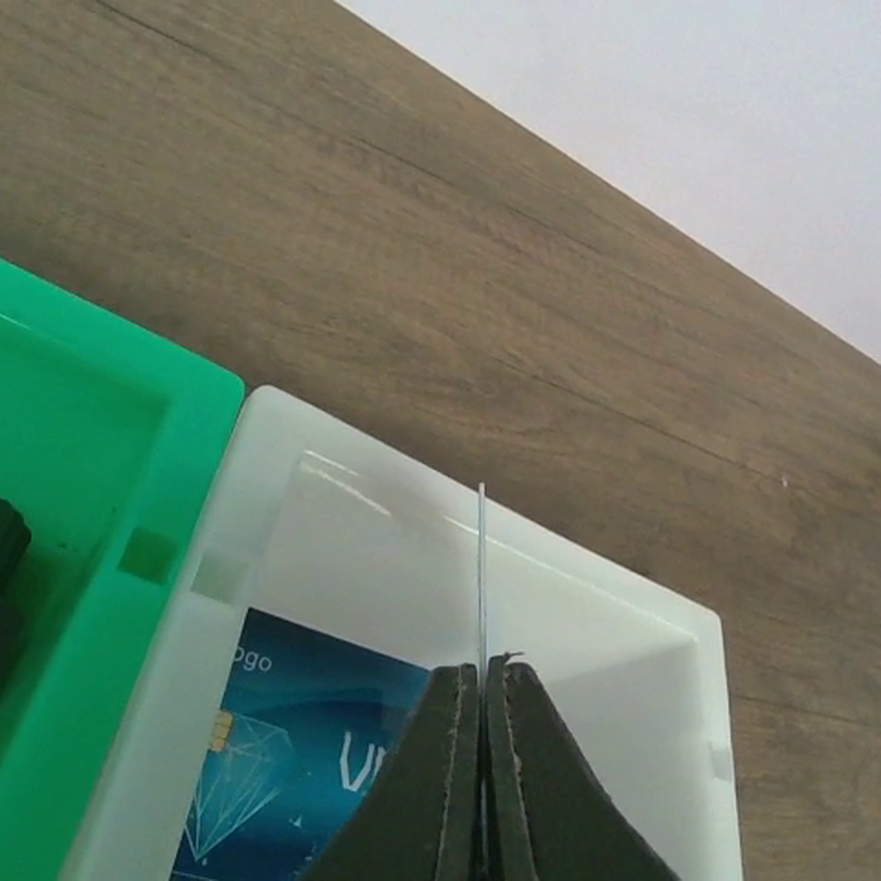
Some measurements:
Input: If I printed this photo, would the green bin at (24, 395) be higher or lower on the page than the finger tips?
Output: Higher
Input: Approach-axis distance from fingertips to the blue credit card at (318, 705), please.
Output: 5.8 cm
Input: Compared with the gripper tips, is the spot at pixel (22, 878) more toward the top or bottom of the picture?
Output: Bottom
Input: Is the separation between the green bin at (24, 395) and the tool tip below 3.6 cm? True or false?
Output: False
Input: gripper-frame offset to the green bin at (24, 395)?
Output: Left by 7.3 cm, up by 3.1 cm, forward by 3.5 cm
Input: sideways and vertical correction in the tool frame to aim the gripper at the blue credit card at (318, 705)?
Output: Left by 3.9 cm, down by 5.7 cm
